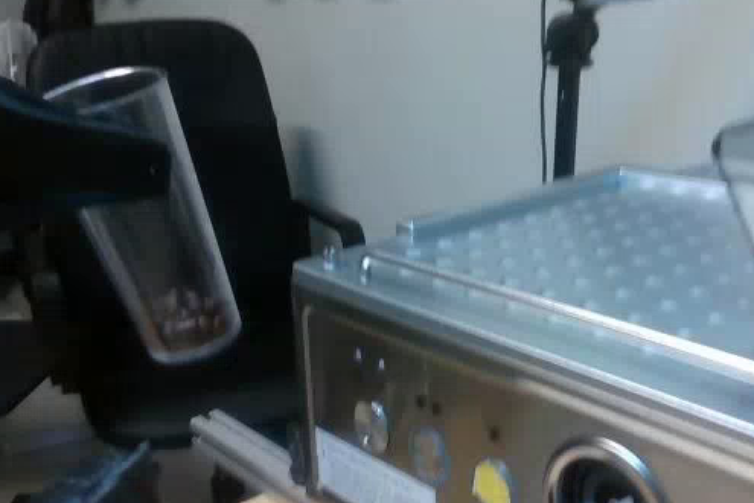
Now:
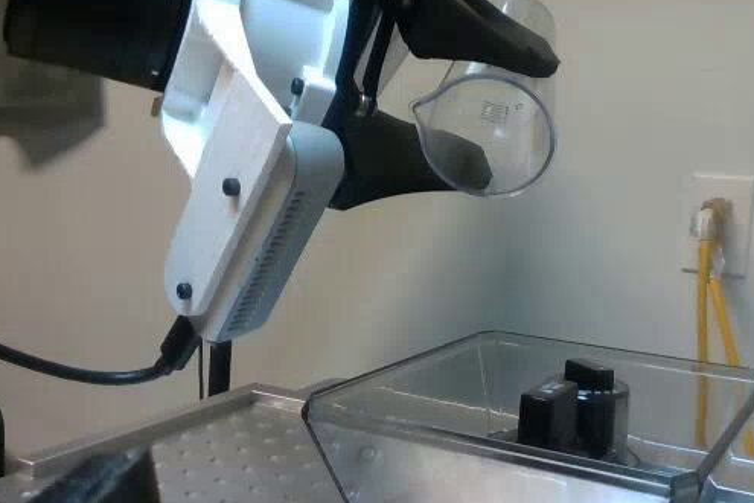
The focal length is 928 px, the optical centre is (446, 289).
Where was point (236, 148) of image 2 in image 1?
out of view
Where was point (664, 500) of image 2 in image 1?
out of view
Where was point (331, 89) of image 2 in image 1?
out of view
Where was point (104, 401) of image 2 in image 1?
hidden
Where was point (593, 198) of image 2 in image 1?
out of view
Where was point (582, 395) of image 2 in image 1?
out of view
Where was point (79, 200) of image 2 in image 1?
[424, 20]
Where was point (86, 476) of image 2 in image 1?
on the gripper
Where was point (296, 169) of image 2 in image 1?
out of view
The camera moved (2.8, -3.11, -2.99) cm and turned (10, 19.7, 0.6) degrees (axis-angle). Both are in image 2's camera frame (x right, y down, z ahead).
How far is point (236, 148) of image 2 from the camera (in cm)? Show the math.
In image 1: out of view, so can't triangulate
Depth by eye ≈ 28.0 cm
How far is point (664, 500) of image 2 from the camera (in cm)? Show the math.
In image 1: out of view, so can't triangulate
Depth by eye ≈ 26.6 cm
